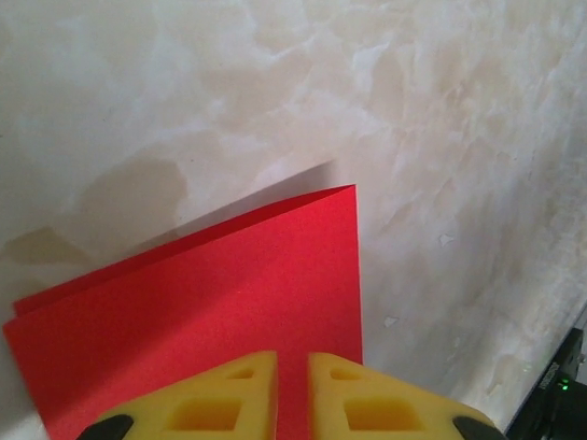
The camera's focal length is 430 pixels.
Query: In this picture, how far from the camera is the paper at x=221, y=291?
(A) 4.2 inches
(B) 8.5 inches
(C) 2.1 inches
(D) 1.1 inches
Result: A
Query: In this picture, how far from the camera is the point at x=142, y=213?
(A) 3.8 inches
(B) 2.0 inches
Result: A
Query: In this picture, how far from the camera is the point at x=394, y=387?
(A) 0.4 inches
(B) 1.4 inches
(C) 0.7 inches
(D) 2.9 inches
Result: D
